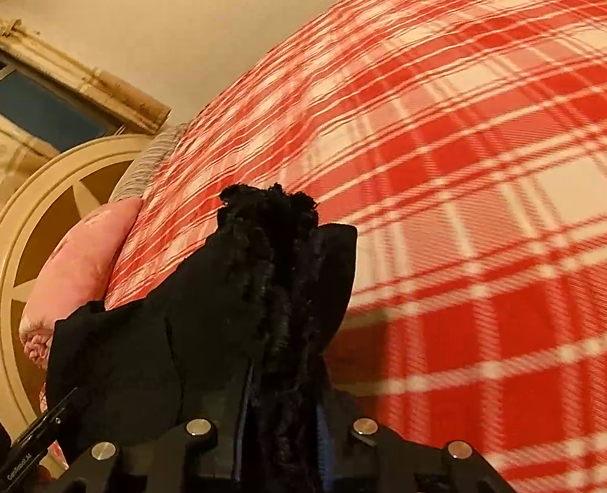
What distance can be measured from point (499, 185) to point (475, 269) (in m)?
0.060

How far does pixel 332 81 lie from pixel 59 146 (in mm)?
1653

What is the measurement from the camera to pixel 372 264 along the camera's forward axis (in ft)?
0.658

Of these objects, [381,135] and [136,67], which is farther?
[136,67]

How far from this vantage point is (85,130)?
1.461m

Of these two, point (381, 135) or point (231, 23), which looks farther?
point (231, 23)

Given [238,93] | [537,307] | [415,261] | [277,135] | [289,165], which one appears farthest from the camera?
[238,93]

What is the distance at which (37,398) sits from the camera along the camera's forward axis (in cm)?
76.6

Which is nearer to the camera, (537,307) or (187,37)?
(537,307)

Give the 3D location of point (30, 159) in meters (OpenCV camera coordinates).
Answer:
(-1.336, -0.496, 1.090)

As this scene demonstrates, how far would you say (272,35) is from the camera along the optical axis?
164.5 centimetres

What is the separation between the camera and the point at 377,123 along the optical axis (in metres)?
0.290

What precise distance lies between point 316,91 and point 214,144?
37.8cm

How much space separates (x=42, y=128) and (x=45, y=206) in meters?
0.609

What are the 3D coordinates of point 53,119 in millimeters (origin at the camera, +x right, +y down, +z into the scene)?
(-1416, -809, 1303)

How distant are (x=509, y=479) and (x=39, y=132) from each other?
204.5cm

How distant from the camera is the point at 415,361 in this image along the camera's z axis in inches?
5.73

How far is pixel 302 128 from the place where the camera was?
40.8 centimetres

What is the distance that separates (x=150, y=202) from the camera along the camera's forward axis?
0.933 metres

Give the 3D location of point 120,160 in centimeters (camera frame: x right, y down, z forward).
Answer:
(-98.0, -50.1, 147.1)

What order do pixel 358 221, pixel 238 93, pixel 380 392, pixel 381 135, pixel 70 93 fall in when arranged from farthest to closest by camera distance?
pixel 70 93 > pixel 238 93 > pixel 381 135 > pixel 358 221 > pixel 380 392

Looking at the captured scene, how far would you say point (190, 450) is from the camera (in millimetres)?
61

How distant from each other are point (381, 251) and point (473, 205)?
0.068 m
